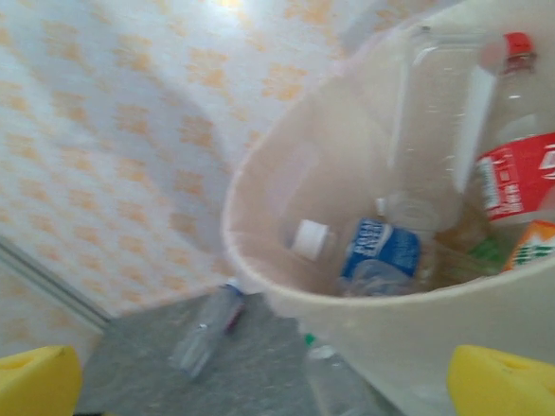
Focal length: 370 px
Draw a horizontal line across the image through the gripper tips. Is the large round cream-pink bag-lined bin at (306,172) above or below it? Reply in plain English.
In the image, the large round cream-pink bag-lined bin at (306,172) is above the gripper tips.

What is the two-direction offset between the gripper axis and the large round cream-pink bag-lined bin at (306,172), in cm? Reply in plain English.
Aligning the claw with the large round cream-pink bag-lined bin at (306,172) in gripper coordinates takes 3.9 cm right and 3.0 cm down.

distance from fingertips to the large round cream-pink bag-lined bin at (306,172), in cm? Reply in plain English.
From the end effector fingertips to the large round cream-pink bag-lined bin at (306,172) it is 25.2 cm.

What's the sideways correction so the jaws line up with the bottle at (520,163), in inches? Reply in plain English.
The left/right displacement of the bottle at (520,163) relative to the tool tip is 6.2 in right.

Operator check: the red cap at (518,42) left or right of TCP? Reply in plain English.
The red cap at (518,42) is positioned to the gripper's right.

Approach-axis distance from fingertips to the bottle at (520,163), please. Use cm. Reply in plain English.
Looking down the gripper's axis, the fingertips are behind the bottle at (520,163) by 15.1 cm.

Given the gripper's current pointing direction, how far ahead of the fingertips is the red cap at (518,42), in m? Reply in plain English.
To be level with the red cap at (518,42), the gripper must still advance 0.212 m.

